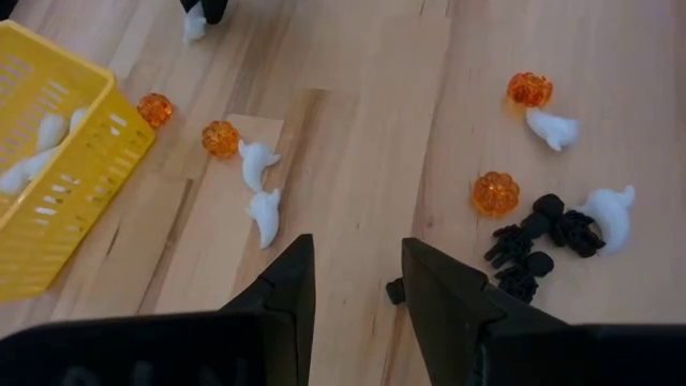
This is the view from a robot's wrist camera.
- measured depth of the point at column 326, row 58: 23.5 centimeters
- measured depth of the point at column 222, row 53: 25.3 centimeters
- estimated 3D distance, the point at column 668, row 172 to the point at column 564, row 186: 5.0 centimeters
